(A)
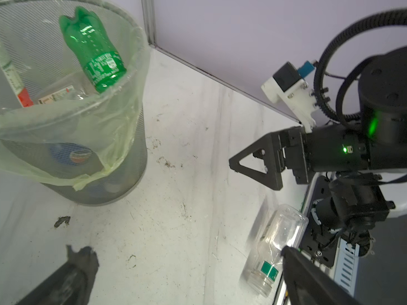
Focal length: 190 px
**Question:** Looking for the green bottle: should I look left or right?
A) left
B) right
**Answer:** A

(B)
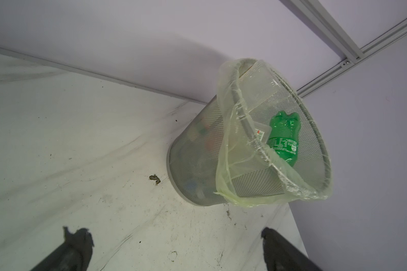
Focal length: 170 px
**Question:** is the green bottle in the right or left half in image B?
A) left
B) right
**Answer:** B

